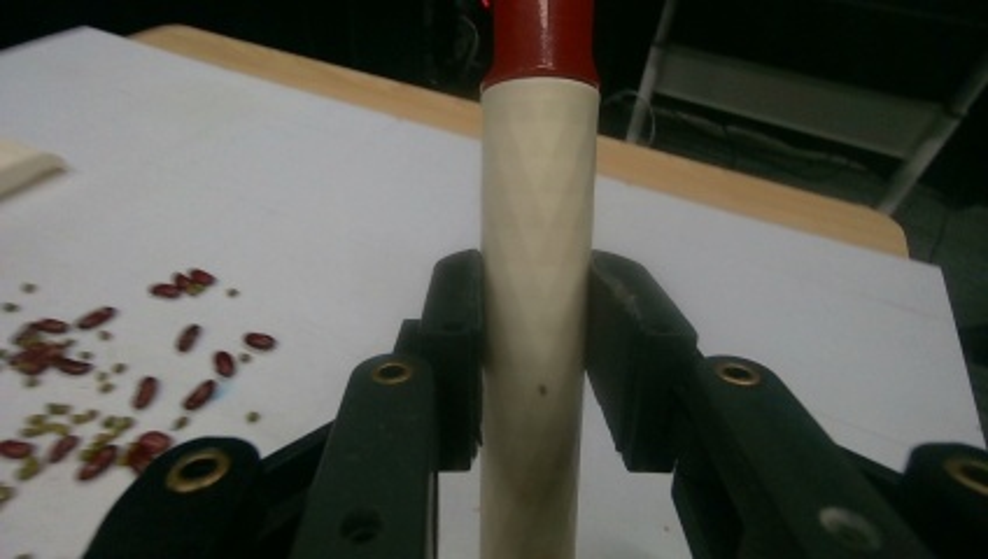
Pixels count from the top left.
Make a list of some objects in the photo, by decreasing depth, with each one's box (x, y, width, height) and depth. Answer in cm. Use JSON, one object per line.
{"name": "red bean", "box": [77, 307, 40, 24], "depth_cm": 25.5}
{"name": "red bean", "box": [245, 333, 32, 19], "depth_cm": 25.1}
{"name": "red bean", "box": [30, 319, 40, 14], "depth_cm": 24.9}
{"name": "red bean", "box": [175, 324, 25, 28], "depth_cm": 24.9}
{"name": "red bean", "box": [214, 352, 21, 25], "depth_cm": 23.8}
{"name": "red bean", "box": [9, 345, 42, 30], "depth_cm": 23.4}
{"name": "red bean", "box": [54, 356, 39, 19], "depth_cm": 23.3}
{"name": "red bean", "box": [184, 380, 33, 30], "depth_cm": 22.7}
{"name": "red bean", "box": [133, 377, 25, 33], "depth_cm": 22.7}
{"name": "red bean", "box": [135, 431, 37, 26], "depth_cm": 20.8}
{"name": "red bean", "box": [49, 436, 30, 28], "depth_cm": 20.5}
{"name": "red bean", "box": [77, 445, 42, 35], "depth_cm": 20.4}
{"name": "red bean", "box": [126, 445, 28, 30], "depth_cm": 20.4}
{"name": "beige plastic object", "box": [480, 77, 119, 482], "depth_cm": 11.1}

